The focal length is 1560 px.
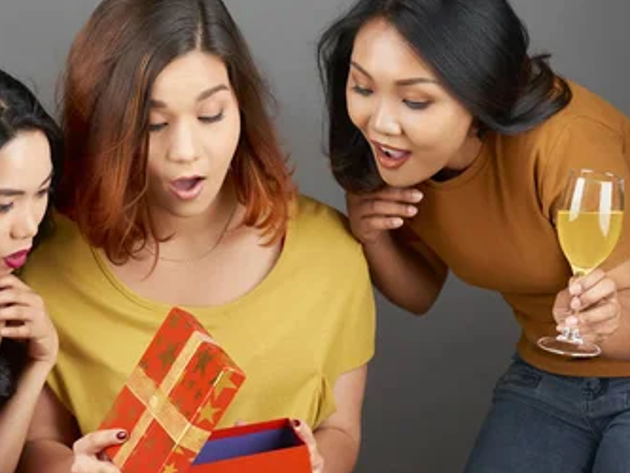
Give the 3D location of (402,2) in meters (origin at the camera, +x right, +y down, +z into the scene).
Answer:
(0.14, -0.39, 2.60)

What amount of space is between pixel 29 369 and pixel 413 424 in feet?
5.33

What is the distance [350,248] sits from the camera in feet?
9.24

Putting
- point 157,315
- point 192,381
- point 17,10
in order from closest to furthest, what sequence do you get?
point 192,381, point 157,315, point 17,10

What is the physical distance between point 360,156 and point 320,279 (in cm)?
24

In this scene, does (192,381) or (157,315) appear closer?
(192,381)

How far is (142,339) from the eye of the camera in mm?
2634

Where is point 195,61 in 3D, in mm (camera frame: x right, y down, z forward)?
(-193, -283, 2525)

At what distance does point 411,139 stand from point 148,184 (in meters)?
0.44

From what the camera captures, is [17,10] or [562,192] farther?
[17,10]

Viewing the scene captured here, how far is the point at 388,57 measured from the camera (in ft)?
8.50

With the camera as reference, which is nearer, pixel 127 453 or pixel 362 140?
pixel 127 453

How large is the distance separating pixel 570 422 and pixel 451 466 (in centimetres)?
105

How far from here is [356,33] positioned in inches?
106

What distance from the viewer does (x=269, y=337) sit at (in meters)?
2.69

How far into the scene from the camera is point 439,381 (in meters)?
3.91

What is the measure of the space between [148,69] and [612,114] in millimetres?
843

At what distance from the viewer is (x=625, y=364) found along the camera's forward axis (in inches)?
112

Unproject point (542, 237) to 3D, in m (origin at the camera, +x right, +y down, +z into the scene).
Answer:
(0.39, 0.00, 2.73)

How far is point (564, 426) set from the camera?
293cm

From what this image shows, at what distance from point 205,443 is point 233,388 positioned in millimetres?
167

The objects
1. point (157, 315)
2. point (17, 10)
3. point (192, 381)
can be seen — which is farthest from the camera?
point (17, 10)

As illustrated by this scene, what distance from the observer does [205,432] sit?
2221 millimetres
